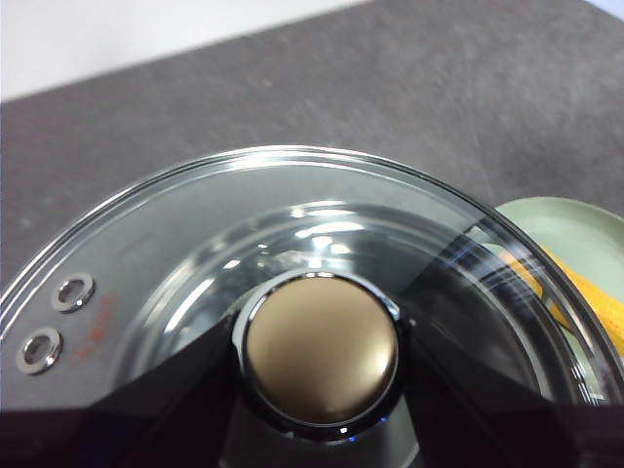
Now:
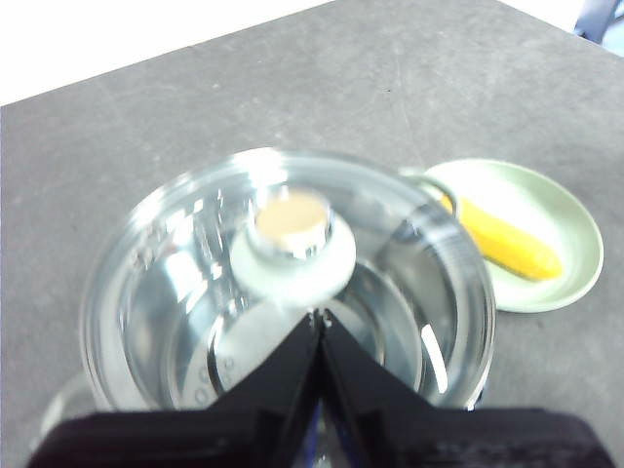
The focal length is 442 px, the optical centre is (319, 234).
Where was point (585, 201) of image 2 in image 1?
out of view
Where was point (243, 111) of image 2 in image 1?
[294, 115]
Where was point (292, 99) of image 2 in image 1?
[348, 105]
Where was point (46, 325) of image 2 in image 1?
hidden
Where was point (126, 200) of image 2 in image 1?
hidden
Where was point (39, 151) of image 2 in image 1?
[78, 144]
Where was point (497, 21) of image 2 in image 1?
[585, 27]
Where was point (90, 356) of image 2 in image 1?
hidden
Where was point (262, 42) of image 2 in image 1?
[320, 35]
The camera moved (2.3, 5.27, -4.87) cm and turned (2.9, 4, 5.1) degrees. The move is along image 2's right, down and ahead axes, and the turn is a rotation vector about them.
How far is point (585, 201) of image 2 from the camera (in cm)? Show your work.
Match in image 1: out of view, so can't triangulate
Depth ≈ 50.4 cm
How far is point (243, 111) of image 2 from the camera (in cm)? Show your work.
Match in image 1: (294, 115)
Lens distortion: small
Corrected for the turn = (294, 115) rotated by (-2.9, -4, -5.1) degrees = (254, 142)
Shift in y = 142 − 111 = 31 px
Pixels from centre = 142 − 234 = -92 px
Depth = (focal length × move down − pixels from centre × move ahead) ÷ shift = (442 × 5.27 − (-92) × (-4.87)) ÷ 31 = (2329.34 − 448.04) ÷ 31 = 1881.3 ÷ 31 = 60.7 cm
